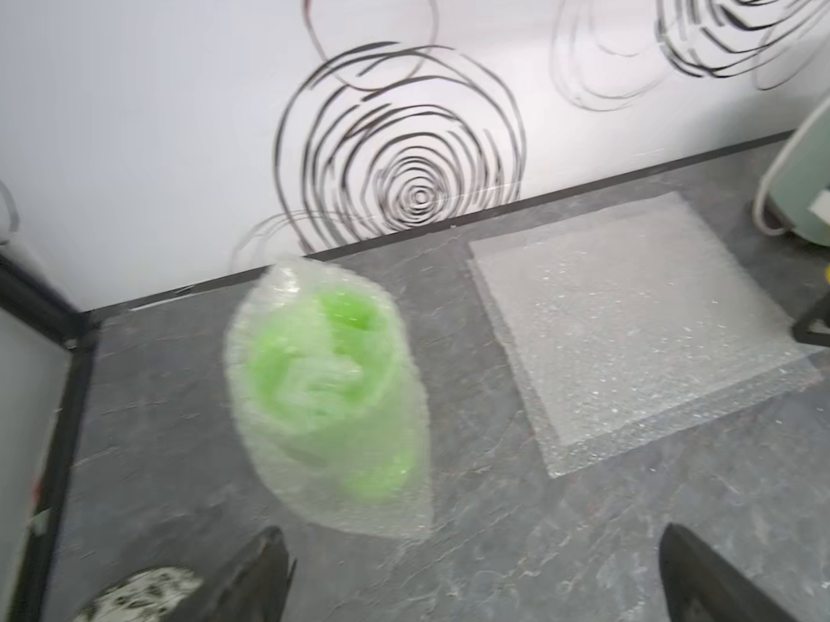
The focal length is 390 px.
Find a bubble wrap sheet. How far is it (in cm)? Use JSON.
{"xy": [646, 339], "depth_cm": 41.3}
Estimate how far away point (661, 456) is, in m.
0.353
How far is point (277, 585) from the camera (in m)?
0.090
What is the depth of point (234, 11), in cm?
31.7
